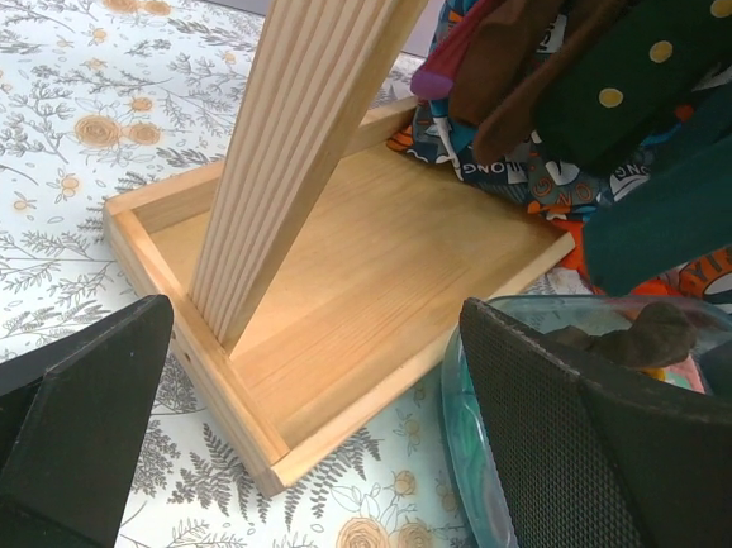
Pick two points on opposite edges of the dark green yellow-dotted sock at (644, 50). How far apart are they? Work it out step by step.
Real size ≈ 7.6 cm
Opposite edges: (618, 20), (682, 94)
Apparent size = sqrt((682 - 618)^2 + (94 - 20)^2) = 98 px
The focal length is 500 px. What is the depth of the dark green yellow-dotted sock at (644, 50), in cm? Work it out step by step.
Depth = focal length * real size / apparent size = 500 * 7.6 / 98 = 38.8 cm
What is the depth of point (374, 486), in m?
0.368
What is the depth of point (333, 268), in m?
0.452
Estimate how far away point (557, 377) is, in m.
0.089
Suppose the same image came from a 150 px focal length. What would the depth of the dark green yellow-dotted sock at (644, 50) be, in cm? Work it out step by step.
Depth = focal length * real size / apparent size = 150 * 7.6 / 98 = 11.6 cm
